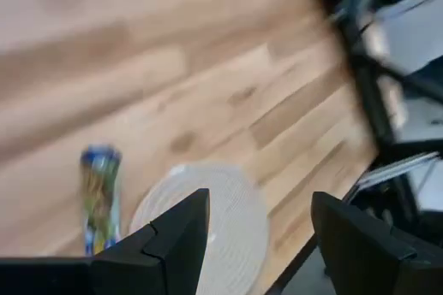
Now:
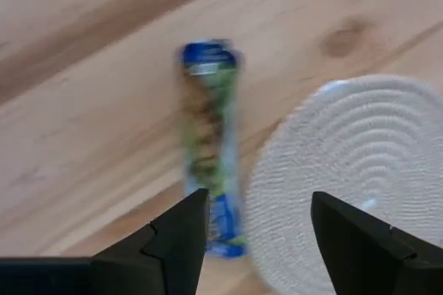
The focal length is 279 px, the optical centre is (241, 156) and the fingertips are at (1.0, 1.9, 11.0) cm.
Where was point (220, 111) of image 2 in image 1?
[109, 187]
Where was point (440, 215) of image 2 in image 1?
[258, 243]
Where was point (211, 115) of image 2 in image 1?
[103, 190]
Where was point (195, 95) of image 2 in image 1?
[92, 178]
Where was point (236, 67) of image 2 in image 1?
[118, 161]
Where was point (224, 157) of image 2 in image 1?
[112, 216]
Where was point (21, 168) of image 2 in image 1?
out of view
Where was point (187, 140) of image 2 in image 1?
[86, 207]
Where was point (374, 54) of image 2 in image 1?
[199, 151]
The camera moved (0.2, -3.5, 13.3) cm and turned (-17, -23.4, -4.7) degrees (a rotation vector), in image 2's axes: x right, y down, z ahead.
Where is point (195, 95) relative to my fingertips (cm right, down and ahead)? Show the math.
Match in image 1: (92, 178)
Lens distortion: small, but the point shifts too little to triangulate reliably
Depth by eye: about 15.8 cm
Right of the camera = (x - centre x) * depth / focal length = (195 - 241) * 15.8 / 279 = -2.6 cm
Down from the camera = (y - centre y) * depth / focal length = (95 - 156) * 15.8 / 279 = -3.5 cm
Offset = (right, down, depth) - fingertips = (-2.6, -3.5, 15.8) - (1.0, 1.9, 11.0) = (-3.6, -5.4, 4.8) cm
Would closing now pinch that exact spot? no
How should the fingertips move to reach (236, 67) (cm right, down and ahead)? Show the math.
Match in image 1: (118, 161)
Lens distortion: small
With the camera's turn undone = (118, 161) rotated by (17, 23.4, 4.7) degrees = (241, 73)
Parallax in y = 73 - 67 = 6 px, too small to triangulate
Depth by eye: about 16.7 cm
Right of the camera = (x - centre x) * depth / focal length = (236 - 241) * 16.7 / 279 = -0.3 cm
Down from the camera = (y - centre y) * depth / focal length = (67 - 156) * 16.7 / 279 = -5.3 cm
Offset = (right, down, depth) - fingertips = (-0.3, -5.3, 16.7) - (1.0, 1.9, 11.0) = (-1.3, -7.2, 5.7) cm
Would closing now pinch that exact spot? no
